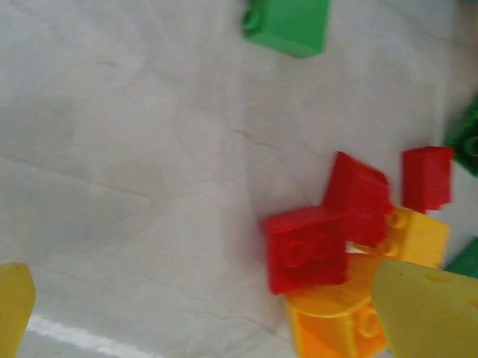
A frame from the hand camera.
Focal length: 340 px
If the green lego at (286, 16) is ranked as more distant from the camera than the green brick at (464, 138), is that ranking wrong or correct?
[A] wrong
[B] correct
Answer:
[A]
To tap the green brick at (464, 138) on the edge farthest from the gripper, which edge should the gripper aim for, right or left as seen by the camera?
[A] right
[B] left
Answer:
[A]
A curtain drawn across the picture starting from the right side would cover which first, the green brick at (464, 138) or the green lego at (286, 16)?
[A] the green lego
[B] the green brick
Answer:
[B]
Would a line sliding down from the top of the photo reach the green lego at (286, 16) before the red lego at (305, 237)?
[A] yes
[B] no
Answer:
[A]
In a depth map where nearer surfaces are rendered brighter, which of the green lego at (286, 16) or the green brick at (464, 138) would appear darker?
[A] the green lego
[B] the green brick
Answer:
[B]
